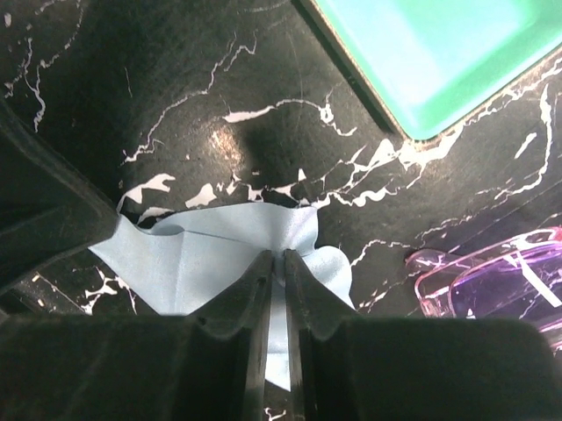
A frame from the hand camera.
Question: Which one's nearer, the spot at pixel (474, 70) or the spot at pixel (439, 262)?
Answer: spot at pixel (474, 70)

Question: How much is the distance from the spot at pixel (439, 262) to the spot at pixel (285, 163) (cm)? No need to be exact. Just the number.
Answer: 8

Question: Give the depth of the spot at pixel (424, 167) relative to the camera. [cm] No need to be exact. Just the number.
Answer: 14

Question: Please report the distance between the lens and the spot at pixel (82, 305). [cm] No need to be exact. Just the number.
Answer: 17

